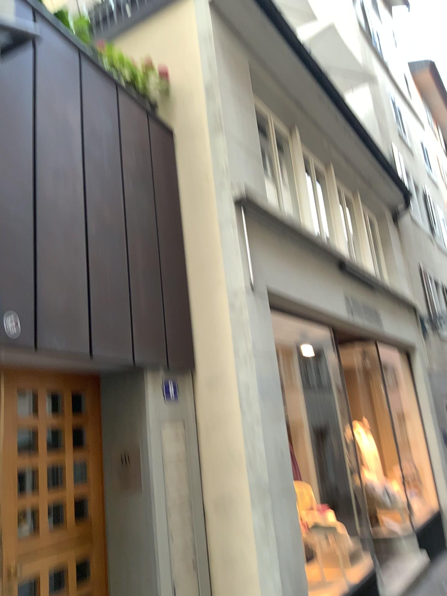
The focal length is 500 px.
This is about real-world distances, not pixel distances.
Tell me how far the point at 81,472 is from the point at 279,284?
231cm

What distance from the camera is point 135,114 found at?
13.5 feet

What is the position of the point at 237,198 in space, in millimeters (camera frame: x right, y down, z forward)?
(115, -865, 4387)

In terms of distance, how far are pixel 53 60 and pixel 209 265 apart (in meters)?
1.90

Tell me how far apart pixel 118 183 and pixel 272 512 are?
104 inches

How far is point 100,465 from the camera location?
3516 mm

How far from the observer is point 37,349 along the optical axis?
268cm

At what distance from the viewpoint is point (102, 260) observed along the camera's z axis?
3.30 metres

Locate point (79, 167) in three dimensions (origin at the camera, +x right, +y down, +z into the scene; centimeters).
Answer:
(-95, -84, 327)

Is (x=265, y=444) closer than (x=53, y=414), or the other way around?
(x=53, y=414)

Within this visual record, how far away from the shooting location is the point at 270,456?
3.75m

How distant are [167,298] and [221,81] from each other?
230 cm

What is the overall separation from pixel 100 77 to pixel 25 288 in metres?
2.00

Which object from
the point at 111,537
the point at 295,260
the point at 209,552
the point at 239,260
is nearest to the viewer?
the point at 111,537

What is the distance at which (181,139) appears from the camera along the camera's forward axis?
4684 mm

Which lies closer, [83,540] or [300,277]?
[83,540]

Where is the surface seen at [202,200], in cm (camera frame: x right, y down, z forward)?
(-19, -85, 442)

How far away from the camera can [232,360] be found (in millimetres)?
3959

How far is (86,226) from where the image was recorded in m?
3.21

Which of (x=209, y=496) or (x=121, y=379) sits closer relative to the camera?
(x=121, y=379)

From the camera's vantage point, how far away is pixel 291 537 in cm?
359

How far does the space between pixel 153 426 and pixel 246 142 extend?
111 inches

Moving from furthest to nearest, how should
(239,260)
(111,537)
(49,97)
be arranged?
(239,260)
(111,537)
(49,97)
